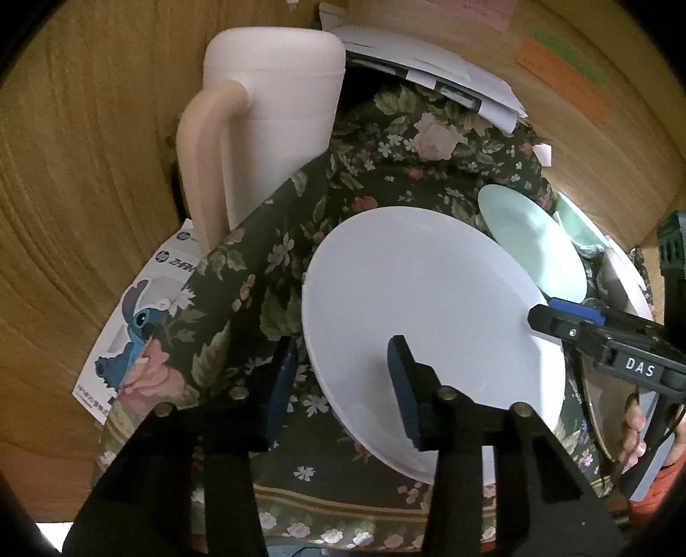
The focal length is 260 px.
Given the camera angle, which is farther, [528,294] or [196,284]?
[528,294]

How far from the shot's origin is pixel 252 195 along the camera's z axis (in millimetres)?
144

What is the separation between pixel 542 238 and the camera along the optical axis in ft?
0.902

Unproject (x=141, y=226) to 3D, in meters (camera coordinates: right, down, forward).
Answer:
(-0.117, -0.028, 0.118)

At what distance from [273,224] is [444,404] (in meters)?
0.105

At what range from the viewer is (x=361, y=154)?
254mm

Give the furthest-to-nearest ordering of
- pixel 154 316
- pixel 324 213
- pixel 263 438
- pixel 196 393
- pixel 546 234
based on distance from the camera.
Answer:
pixel 546 234 > pixel 324 213 > pixel 154 316 > pixel 196 393 > pixel 263 438

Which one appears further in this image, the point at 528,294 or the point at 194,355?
the point at 528,294

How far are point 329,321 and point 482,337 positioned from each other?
4.21 inches

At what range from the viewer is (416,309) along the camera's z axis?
15.9 cm

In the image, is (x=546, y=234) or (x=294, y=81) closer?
(x=294, y=81)

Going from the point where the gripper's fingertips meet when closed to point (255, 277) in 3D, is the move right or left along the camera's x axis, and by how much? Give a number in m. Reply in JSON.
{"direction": "left", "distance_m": 0.041}

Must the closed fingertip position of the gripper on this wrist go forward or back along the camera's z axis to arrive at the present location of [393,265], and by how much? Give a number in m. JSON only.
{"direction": "forward", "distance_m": 0.040}

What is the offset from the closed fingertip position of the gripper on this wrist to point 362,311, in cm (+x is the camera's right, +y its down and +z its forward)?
(1.1, -1.5, 1.2)

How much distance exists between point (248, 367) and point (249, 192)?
0.334ft

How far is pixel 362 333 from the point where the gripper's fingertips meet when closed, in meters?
0.012

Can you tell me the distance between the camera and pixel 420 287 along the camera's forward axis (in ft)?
0.557

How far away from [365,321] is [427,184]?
0.196 m

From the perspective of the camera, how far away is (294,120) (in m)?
0.114

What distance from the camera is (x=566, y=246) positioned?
26.6 centimetres

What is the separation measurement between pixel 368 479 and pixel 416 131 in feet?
0.953

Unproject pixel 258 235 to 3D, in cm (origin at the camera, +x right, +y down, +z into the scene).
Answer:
(-3.8, -1.8, 11.3)

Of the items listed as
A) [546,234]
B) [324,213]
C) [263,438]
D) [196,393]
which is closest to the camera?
[263,438]

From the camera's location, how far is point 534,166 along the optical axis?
0.254 metres

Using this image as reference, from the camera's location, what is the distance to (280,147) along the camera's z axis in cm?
12.4

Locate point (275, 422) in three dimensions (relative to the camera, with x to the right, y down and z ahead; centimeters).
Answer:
(-2.2, 4.7, 7.3)

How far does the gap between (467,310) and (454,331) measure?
0.076 feet
